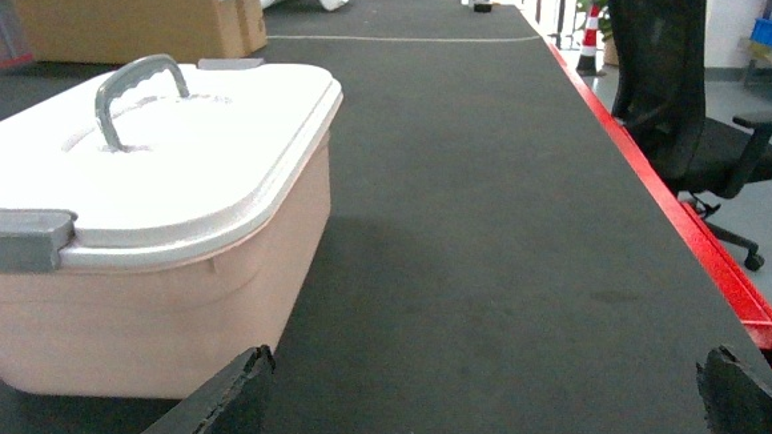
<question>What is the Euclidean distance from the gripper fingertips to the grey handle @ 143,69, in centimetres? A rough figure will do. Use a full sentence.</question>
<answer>From the end effector fingertips to the grey handle @ 143,69 it is 39 centimetres.</answer>
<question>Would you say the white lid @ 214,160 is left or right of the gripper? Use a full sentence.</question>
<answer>To bring the tool in line with the white lid @ 214,160, nudge it left.</answer>
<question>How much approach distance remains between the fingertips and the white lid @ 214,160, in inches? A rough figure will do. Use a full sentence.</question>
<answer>The axial distance from the jaws to the white lid @ 214,160 is 9 inches.</answer>
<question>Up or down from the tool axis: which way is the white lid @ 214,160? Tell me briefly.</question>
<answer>Shift down.</answer>
